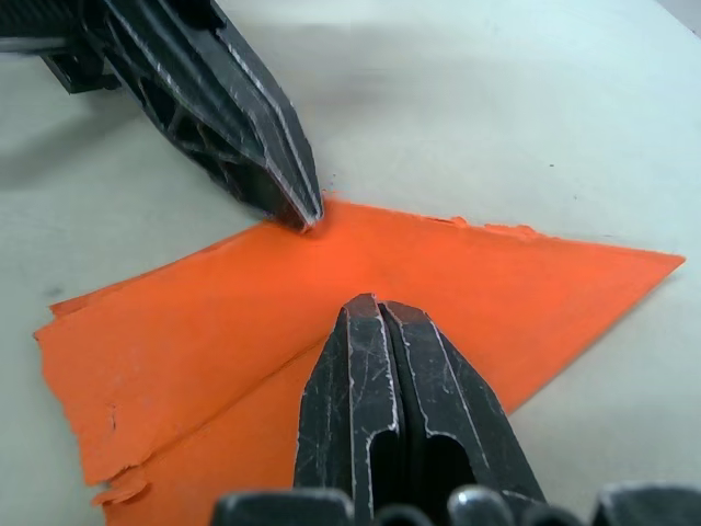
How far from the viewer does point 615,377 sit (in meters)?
0.098

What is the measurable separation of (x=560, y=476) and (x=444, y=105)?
0.371ft

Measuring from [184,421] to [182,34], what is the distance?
0.275 ft

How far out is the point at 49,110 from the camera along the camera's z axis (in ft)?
0.412

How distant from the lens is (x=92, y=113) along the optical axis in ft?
0.417

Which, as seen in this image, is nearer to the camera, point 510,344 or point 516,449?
point 516,449

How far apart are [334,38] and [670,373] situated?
145 mm

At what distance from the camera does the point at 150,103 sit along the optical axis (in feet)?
0.340

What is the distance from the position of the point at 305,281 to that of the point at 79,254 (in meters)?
0.055

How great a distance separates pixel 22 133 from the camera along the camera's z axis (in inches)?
4.75

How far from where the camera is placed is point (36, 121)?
12.3 centimetres

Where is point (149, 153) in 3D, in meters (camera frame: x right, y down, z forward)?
(-0.059, -0.031, 0.123)

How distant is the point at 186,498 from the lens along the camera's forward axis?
0.079 meters

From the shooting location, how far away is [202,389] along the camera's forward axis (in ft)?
0.300

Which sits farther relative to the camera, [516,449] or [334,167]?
[334,167]

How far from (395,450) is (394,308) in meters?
0.033

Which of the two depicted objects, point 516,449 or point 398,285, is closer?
point 516,449

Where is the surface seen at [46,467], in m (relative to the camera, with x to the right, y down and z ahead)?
(-0.060, 0.041, 0.083)

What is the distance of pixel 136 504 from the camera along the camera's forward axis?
7.9 cm

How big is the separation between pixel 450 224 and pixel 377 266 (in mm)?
25

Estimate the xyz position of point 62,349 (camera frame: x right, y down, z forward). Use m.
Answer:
(-0.066, 0.020, 0.097)
